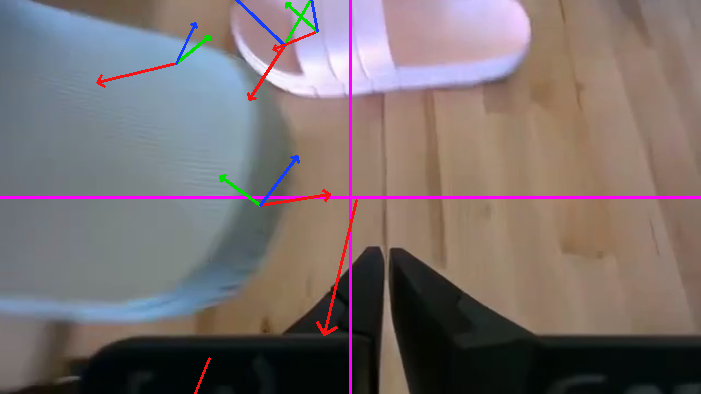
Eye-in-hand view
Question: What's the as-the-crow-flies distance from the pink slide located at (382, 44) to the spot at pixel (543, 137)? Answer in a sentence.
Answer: A straight line from the pink slide located at (382, 44) to the spot at pixel (543, 137) would be 15.8 cm long.

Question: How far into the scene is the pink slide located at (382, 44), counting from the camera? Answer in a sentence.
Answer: In this image, the depth of the pink slide located at (382, 44) is roughly 26.2 cm.

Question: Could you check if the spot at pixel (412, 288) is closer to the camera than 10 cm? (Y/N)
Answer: Y.

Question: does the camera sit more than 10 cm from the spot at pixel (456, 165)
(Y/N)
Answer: Y.

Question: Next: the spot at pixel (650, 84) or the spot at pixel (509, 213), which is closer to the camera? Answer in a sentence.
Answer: Of the spot at pixel (650, 84) and the spot at pixel (509, 213), the lower depth value goes to the spot at pixel (509, 213).

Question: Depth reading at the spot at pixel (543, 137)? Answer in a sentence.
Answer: Judging by eye, the spot at pixel (543, 137) is 30.1 cm from the camera.

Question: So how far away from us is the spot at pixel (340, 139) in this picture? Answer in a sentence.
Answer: The spot at pixel (340, 139) lies at roughly 29.0 cm from the camera.

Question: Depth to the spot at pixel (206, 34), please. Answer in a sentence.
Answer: The camera's distance to the spot at pixel (206, 34) comes out to 32.0 cm.

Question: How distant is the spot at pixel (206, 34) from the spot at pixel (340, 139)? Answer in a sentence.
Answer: The spot at pixel (340, 139) and the spot at pixel (206, 34) sit about 16.2 cm from each other.

